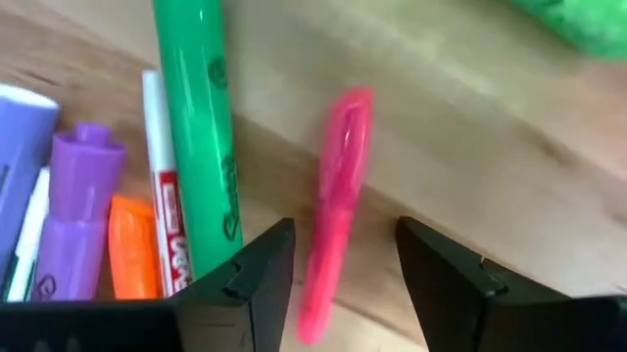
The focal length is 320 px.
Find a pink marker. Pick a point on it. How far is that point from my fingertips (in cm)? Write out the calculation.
Where the fingertips would meet: at (349, 229), depth ≈ 10.9 cm
Pink marker: at (332, 204), depth ≈ 9.8 cm
Forward = object depth − fingertip depth = 9.8 − 10.9 = -1.1 cm
Right of the fingertips ≈ -0.6 cm
Down from the fingertips ≈ -1.0 cm
Straight-line distance = √(forward² + right² + down²) = √((-1.1)² + (-0.6)² + (-1.0)²) = 1.6 cm
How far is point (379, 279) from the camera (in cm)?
11.1
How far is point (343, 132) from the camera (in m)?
0.096
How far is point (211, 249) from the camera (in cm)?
9.0
